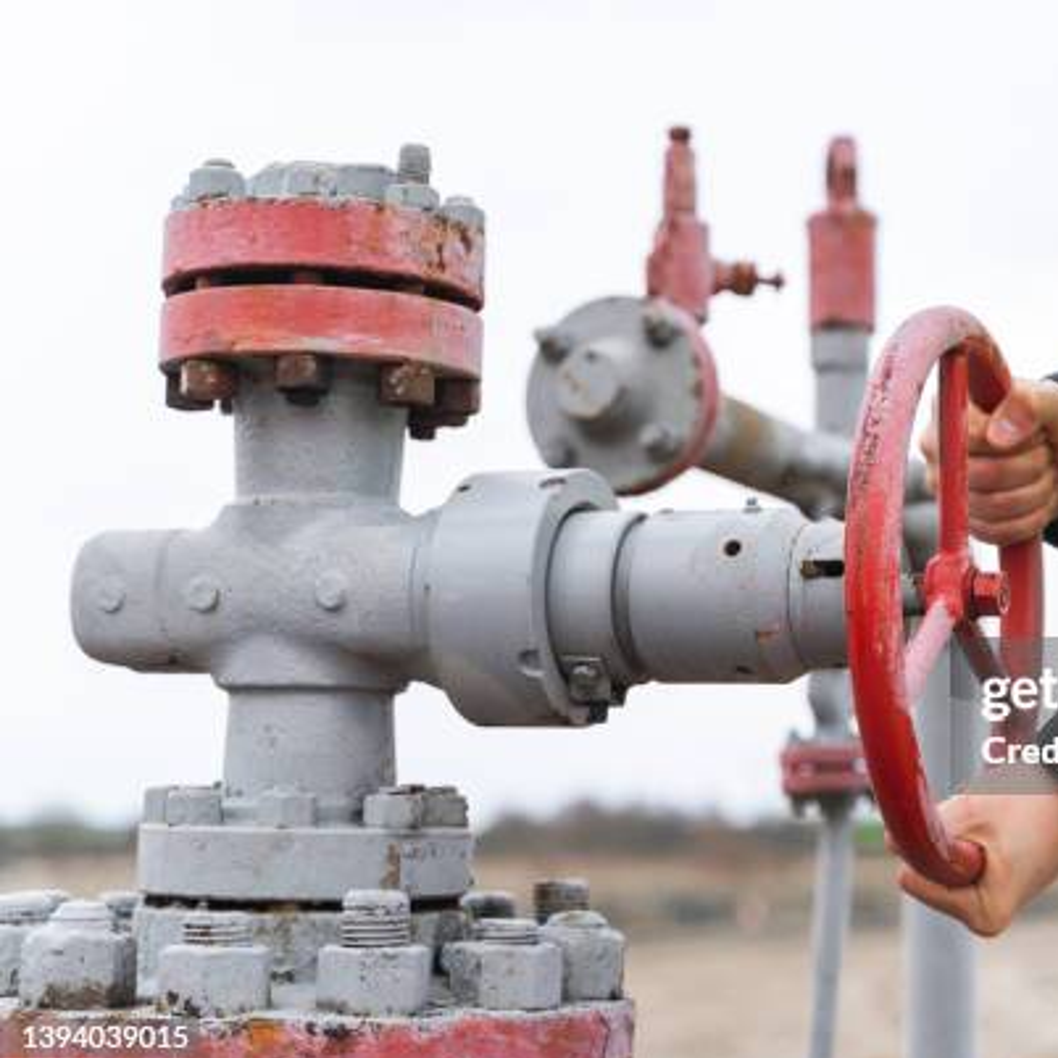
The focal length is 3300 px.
the red handwheel length: 1.1 ft
distance from the red handwheel at pixel column 946, row 577 to the hex nut on flange at pixel column 375, row 959: 1.6 ft
measured depth of the red handwheel: 6.8 ft
measured depth of the hex nut on flange at pixel column 375, row 959: 7.4 ft
